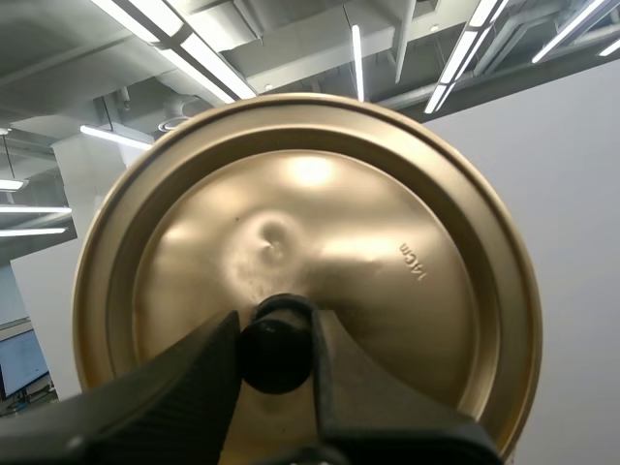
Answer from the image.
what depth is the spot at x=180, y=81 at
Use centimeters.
332.8
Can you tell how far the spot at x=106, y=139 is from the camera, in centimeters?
394.7
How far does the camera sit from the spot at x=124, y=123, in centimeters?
397.6
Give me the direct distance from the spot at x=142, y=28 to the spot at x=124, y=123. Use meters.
2.962
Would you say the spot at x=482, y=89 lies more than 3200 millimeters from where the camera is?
Yes.
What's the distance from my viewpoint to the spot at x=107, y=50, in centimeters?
255.4
